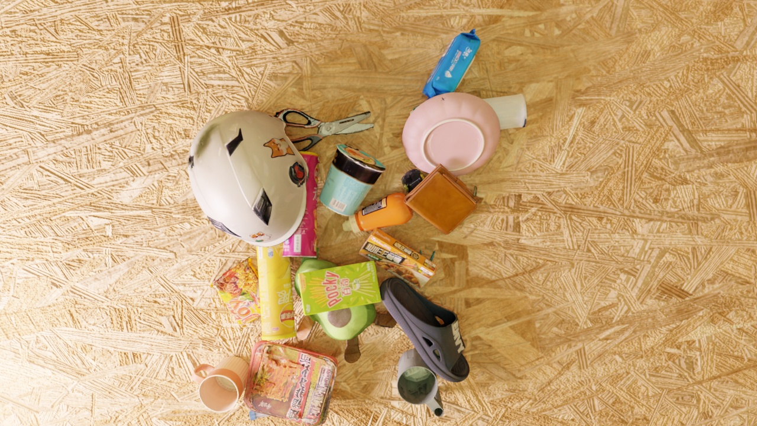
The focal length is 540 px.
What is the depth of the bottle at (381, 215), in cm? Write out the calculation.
Edge pixels: (344, 230), (406, 203)
Real size ≈ 14.0 cm
Size in pixels = √((406 - 344)² + (230 - 203)²) = 68 px
Distance = focal length · real size / size in pixels = 540 · 14.0 / 68 = 111.2 cm
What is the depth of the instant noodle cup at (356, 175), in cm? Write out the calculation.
Edge pixels: (365, 152), (328, 208)
Real size ≈ 13.6 cm
Size in pixels = √((365 - 328)² + (208 - 152)²) = 67 px
Distance = focal length · real size / size in pixels = 540 · 13.6 / 67 = 109.6 cm
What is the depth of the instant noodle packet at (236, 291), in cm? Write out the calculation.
Edge pixels: (229, 268), (259, 317)
Real size ≈ 12.5 cm
Size in pixels = √((259 - 229)² + (317 - 268)²) = 57 px
Distance = focal length · real size / size in pixels = 540 · 12.5 / 57 = 118.4 cm
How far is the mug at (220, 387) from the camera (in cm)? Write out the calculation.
Edge pixels: (225, 357), (225, 412)
Real size ≈ 11.8 cm
Size in pixels = 412 - 357 = 55 px
Distance = focal length · real size / size in pixels = 540 · 11.8 / 55 = 115.9 cm
